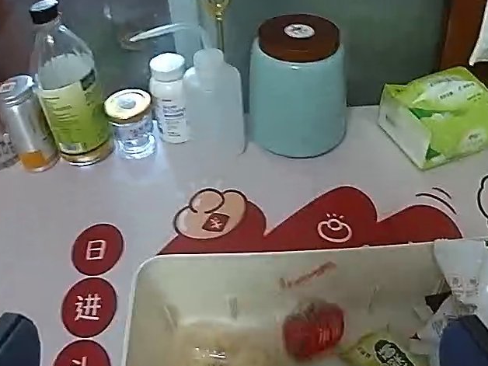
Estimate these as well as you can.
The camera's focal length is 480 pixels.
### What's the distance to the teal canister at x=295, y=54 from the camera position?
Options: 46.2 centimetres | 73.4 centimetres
46.2 centimetres

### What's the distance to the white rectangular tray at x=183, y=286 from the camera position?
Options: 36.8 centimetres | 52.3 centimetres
36.8 centimetres

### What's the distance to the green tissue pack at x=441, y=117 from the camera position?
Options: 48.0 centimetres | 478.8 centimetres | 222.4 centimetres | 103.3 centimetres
48.0 centimetres

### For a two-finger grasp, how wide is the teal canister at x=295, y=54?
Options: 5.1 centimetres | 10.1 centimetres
10.1 centimetres

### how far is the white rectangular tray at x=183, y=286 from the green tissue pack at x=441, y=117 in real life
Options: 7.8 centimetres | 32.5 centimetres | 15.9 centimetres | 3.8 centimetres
32.5 centimetres

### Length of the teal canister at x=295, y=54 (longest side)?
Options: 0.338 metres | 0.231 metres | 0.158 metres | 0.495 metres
0.158 metres

